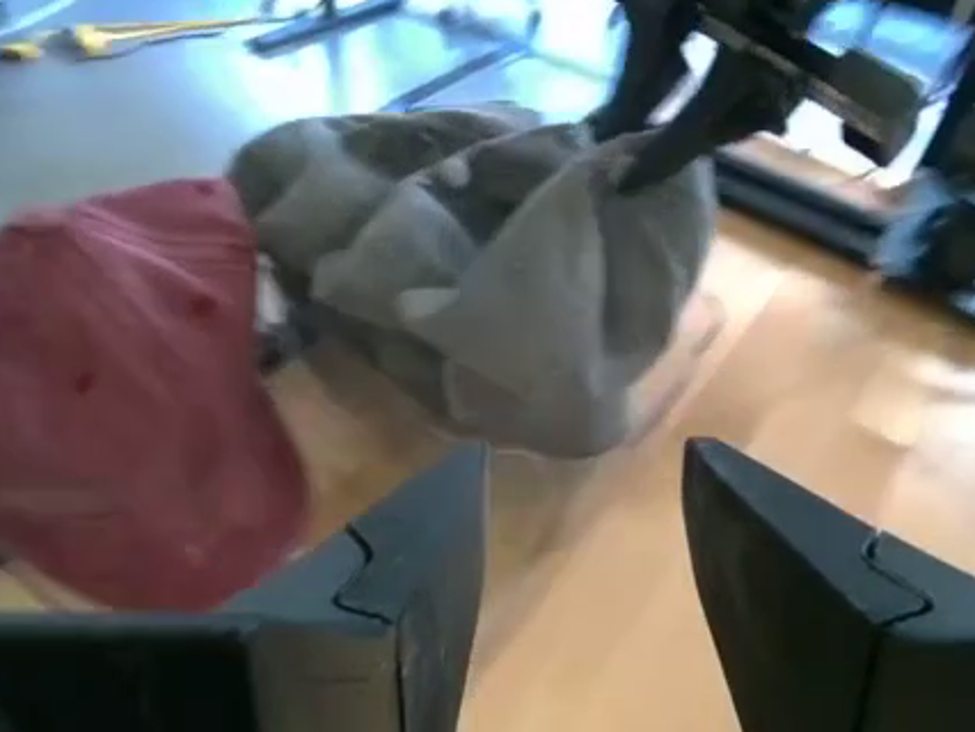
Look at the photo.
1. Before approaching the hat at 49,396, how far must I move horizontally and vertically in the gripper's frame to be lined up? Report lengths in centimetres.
left: 19.9 cm, then down: 6.3 cm
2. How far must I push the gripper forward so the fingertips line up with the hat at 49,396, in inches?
roughly 6.8 in
